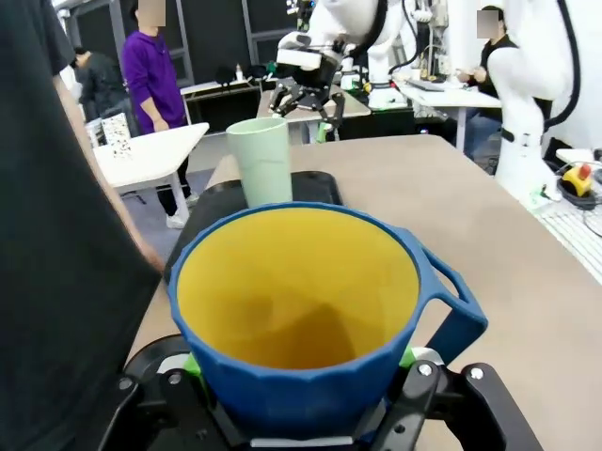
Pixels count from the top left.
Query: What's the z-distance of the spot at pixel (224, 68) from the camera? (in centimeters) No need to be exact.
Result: 389 cm
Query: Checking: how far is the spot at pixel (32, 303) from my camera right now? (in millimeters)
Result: 239 mm
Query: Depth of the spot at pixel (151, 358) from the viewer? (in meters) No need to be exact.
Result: 0.32 m
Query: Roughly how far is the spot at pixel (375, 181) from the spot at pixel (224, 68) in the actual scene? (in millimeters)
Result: 3943 mm
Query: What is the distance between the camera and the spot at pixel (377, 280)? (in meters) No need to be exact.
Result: 0.12 m
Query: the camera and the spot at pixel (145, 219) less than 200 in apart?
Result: Yep
